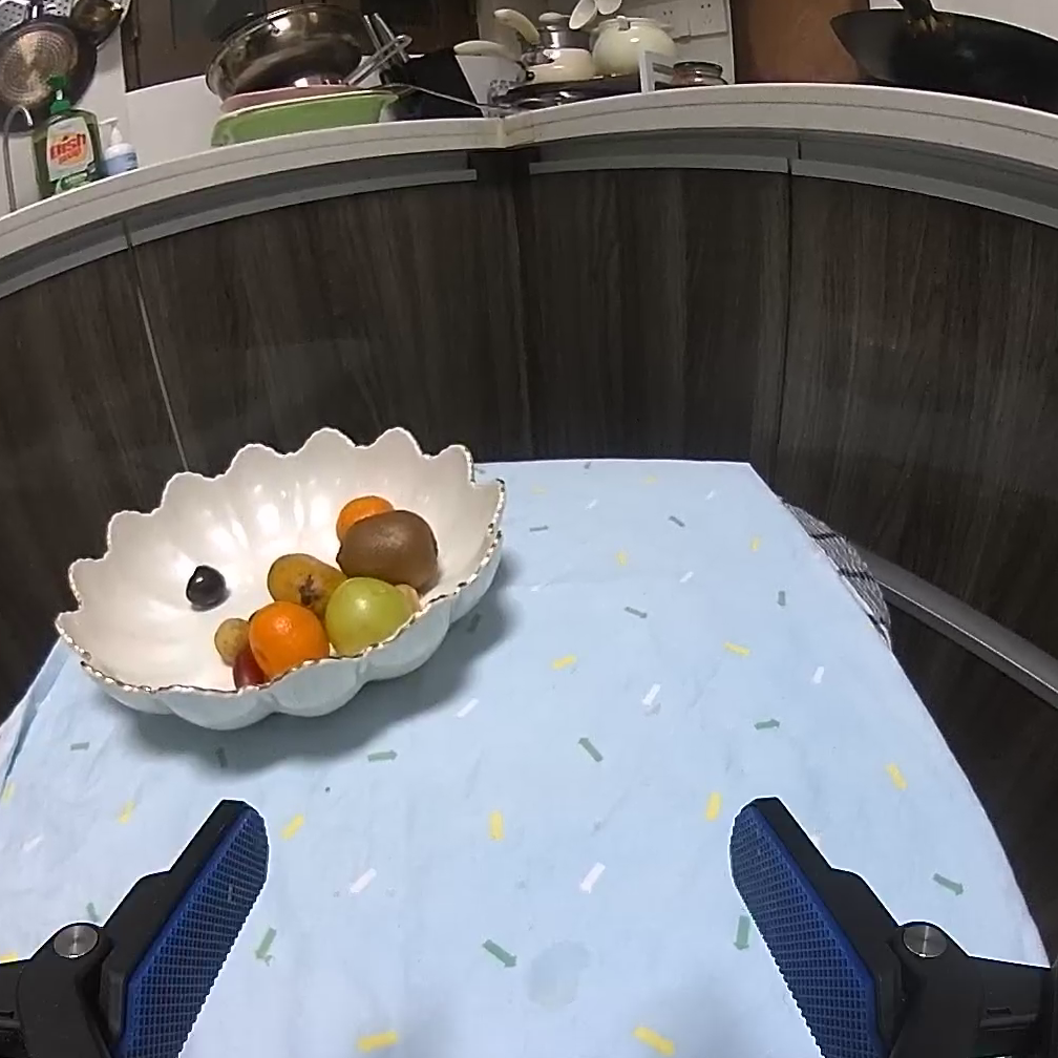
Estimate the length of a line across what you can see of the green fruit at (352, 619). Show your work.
Actual span ≈ 4.4 cm
Endpoints: (328, 638), (395, 588)
Span in pixels = √((395 − 328)² + (638 − 588)²) = 84 px
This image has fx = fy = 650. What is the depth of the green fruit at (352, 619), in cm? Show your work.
Distance from the camera = focal length × actual span ÷ span in pixels = 650 × 4.4 ÷ 84 = 34.0 cm
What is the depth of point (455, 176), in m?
0.61
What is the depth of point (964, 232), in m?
0.29
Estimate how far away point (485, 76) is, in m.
0.92
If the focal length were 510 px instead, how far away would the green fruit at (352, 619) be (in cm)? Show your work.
Distance from the camera = focal length × actual span ÷ span in pixels = 510 × 4.4 ÷ 84 = 26.7 cm
